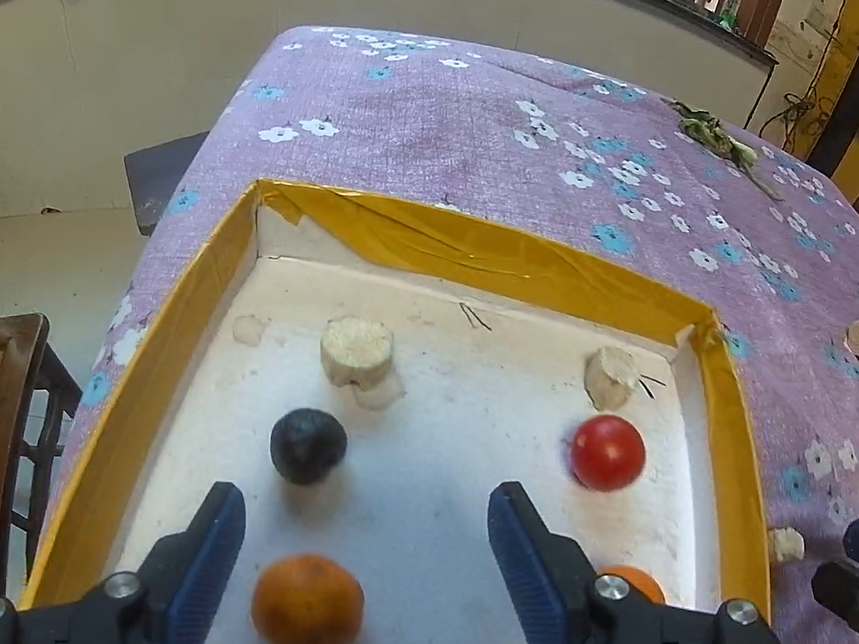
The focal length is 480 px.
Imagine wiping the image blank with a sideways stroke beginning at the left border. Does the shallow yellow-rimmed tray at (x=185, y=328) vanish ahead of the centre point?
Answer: Yes
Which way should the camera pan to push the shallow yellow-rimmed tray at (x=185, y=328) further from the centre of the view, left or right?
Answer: Right
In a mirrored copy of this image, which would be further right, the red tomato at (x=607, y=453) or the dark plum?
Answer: The dark plum
